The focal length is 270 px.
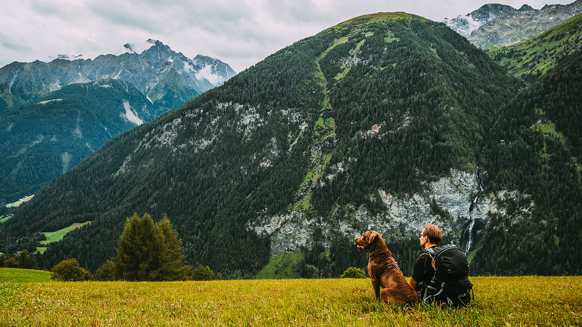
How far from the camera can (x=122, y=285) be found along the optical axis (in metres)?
13.1

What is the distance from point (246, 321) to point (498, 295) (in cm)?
801

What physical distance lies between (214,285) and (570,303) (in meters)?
13.4

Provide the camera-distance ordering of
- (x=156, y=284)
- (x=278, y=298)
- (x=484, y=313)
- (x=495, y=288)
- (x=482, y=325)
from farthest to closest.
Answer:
(x=156, y=284)
(x=495, y=288)
(x=278, y=298)
(x=484, y=313)
(x=482, y=325)

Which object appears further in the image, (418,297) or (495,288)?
(495,288)

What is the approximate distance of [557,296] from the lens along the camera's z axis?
24.1 feet

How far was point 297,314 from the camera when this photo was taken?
19.9ft

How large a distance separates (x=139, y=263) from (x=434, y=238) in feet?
120

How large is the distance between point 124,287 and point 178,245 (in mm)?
37173

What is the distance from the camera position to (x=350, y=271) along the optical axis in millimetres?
39610

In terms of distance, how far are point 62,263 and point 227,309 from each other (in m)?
56.5

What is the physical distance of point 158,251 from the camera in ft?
112

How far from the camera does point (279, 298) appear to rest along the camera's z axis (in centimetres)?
863

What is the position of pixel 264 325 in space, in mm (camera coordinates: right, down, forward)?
(-513, 3141, 5092)

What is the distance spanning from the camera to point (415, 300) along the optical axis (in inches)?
245

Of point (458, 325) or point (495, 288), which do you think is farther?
point (495, 288)

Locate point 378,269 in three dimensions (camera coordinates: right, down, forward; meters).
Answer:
(2.37, 2.90, 7.10)

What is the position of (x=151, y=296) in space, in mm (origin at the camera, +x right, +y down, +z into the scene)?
(-5058, 4901, 9700)

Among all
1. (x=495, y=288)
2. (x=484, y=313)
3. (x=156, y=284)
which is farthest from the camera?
(x=156, y=284)

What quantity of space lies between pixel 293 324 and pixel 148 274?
114 ft

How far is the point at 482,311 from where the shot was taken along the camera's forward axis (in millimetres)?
5556

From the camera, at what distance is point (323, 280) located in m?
17.0

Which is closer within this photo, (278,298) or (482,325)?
(482,325)
